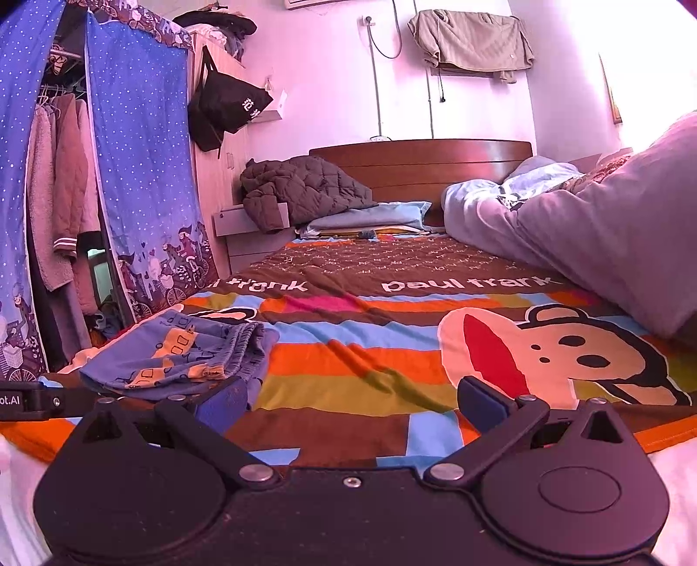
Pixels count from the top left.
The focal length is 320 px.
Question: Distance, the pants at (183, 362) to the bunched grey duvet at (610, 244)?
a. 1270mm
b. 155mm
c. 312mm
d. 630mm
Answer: d.

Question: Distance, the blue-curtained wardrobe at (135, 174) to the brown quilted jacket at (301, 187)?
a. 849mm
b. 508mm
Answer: a.

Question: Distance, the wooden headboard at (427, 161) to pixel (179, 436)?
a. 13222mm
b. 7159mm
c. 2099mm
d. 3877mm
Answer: c.

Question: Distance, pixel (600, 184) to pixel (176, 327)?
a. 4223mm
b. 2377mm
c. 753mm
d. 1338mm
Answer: c.

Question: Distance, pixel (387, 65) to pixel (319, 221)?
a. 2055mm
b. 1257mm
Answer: b.

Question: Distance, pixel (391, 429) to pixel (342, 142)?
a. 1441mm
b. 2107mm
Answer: b.

